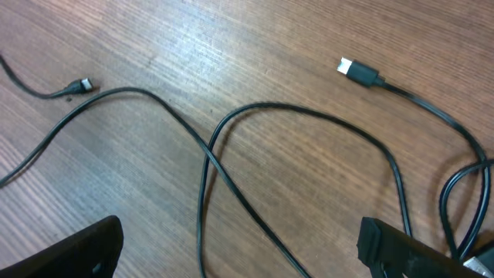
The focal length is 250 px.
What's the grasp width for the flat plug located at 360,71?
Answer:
Roughly 1 cm
